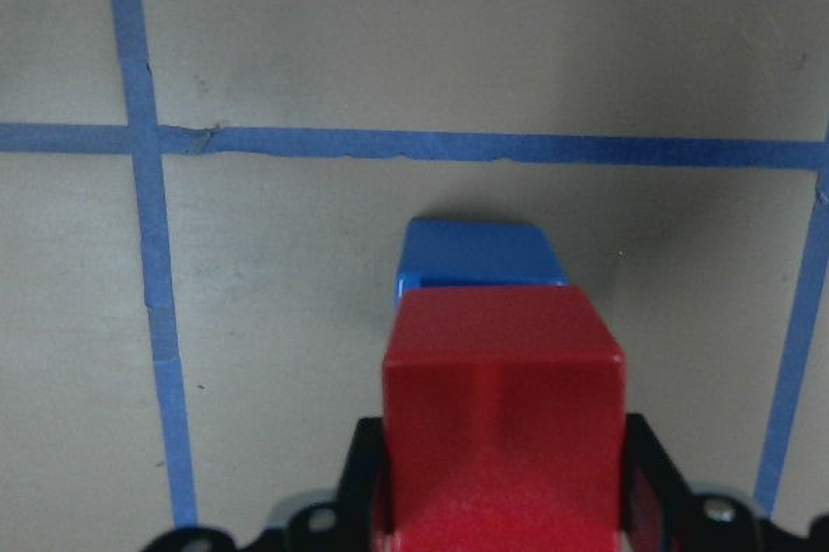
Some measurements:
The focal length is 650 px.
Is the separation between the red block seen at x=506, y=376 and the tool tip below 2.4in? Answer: Yes
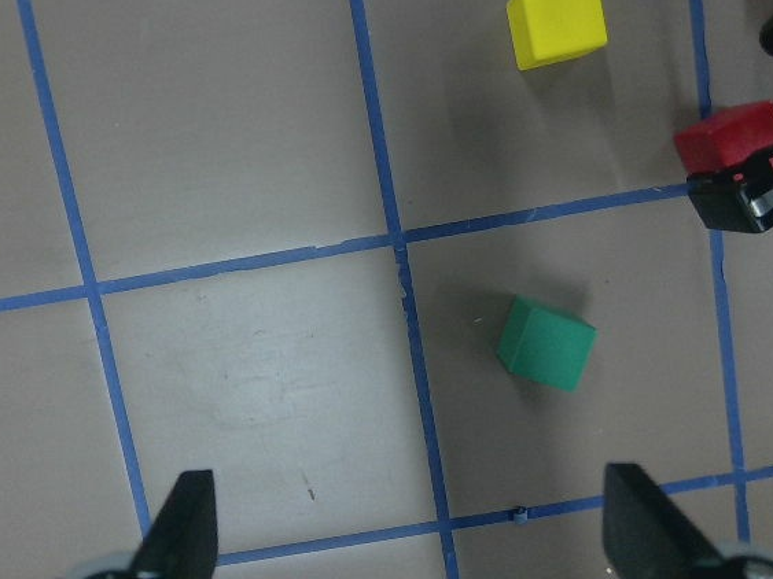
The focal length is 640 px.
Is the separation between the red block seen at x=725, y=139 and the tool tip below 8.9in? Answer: No
